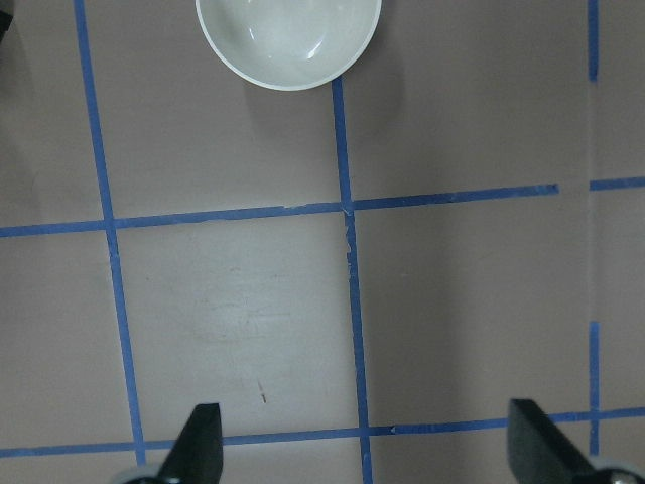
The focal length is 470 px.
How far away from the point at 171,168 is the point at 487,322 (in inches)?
13.75

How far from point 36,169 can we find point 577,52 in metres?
0.53

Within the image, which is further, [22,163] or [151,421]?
[151,421]

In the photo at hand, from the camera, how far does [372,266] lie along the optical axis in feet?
1.53

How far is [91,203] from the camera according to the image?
46.2 centimetres

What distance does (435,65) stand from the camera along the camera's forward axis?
0.44 m

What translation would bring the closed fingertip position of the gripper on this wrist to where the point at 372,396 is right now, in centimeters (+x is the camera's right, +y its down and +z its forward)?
(3.7, 10.2, 32.6)

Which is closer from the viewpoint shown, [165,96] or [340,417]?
[165,96]

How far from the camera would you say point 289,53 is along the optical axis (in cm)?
44.1

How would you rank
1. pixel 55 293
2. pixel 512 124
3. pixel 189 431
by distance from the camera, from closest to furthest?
pixel 189 431, pixel 512 124, pixel 55 293

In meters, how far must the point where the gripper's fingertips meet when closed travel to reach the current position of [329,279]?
0.31

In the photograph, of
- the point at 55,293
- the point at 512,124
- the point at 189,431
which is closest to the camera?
the point at 189,431

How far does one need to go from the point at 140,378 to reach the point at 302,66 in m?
0.35

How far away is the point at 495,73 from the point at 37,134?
1.453ft

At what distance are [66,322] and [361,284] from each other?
305 mm

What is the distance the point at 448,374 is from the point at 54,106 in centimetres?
47.2

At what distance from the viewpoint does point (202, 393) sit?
48.8 centimetres

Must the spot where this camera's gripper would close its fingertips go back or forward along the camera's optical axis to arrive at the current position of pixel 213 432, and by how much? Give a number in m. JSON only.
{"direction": "back", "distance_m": 0.024}

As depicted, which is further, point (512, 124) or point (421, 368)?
point (421, 368)

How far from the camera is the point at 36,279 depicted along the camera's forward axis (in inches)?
18.63

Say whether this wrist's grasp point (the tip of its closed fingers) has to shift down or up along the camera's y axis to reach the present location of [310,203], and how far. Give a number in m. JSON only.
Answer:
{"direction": "up", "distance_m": 0.097}

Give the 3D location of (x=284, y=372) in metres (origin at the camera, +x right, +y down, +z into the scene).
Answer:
(-0.042, 0.133, 0.484)

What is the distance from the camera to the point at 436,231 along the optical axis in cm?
46.1

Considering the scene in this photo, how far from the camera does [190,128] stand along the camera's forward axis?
1.480ft

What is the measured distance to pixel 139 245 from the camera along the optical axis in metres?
0.47

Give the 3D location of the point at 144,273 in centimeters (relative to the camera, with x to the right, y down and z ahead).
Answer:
(-18.2, 3.0, 47.1)

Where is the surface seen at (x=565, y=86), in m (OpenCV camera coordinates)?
(0.227, -0.149, 0.440)
